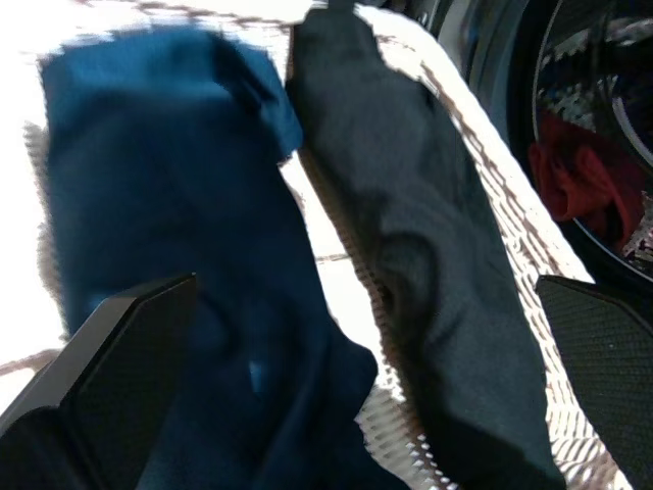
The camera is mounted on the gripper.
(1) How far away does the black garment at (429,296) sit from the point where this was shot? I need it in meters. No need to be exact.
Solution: Roughly 0.20 m.
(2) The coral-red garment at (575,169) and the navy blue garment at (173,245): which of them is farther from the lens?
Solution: The coral-red garment, I'd say.
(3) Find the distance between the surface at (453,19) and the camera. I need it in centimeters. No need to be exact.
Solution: Roughly 27 cm.
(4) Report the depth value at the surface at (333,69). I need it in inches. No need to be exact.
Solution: 9 in from the camera.
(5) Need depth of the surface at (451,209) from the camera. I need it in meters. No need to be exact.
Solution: I'd say 0.21 m.
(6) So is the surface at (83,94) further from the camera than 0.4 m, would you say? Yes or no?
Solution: No
